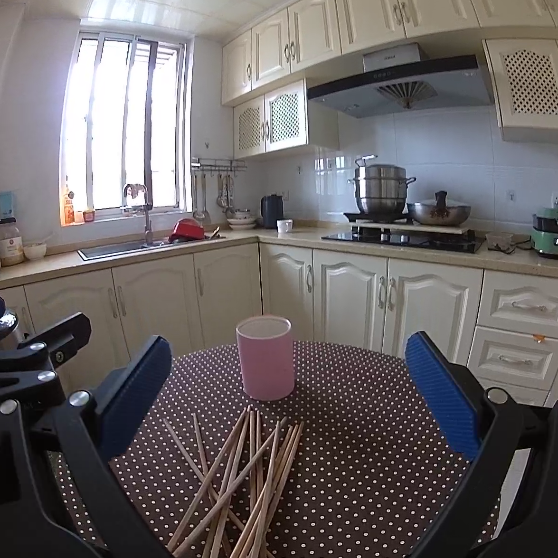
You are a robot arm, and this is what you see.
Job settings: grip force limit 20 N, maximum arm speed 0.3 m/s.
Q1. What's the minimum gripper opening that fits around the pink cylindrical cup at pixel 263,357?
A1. 0.077 m

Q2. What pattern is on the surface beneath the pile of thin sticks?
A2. Small white polka dots

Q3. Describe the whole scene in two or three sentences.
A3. A gripper with blue pads reaches over a round table in a kitchen, where a pink cup stands behind a loose pile of thin wooden sticks. Behind the table are cream cabinets and a counter with a sink under a window. Metal cookware sits on the stove beneath a dark range hood.

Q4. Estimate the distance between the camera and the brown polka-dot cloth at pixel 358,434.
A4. 0.309 m

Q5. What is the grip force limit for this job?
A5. The grip force limit is 20 N.

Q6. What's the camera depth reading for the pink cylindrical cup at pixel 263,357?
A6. 0.381 m

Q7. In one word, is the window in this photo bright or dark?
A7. Bright

